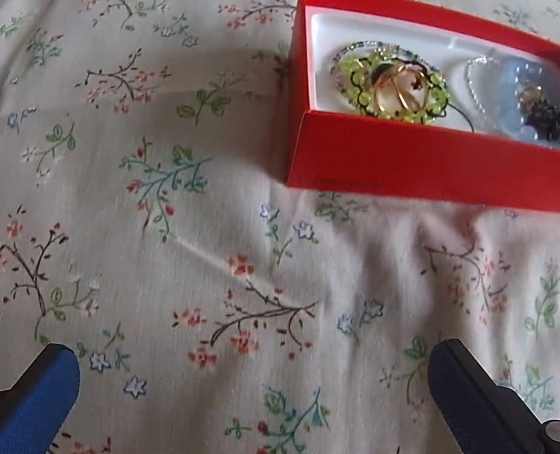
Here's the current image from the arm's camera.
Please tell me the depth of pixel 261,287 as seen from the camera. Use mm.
Somewhere near 179 mm.

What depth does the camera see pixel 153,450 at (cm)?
Roughly 14.5 cm from the viewpoint.

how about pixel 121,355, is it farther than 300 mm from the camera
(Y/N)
N

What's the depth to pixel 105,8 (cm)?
24.4 cm.

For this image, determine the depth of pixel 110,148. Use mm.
About 199 mm.

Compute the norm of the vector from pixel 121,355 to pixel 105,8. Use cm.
Looks like 23.5 cm.

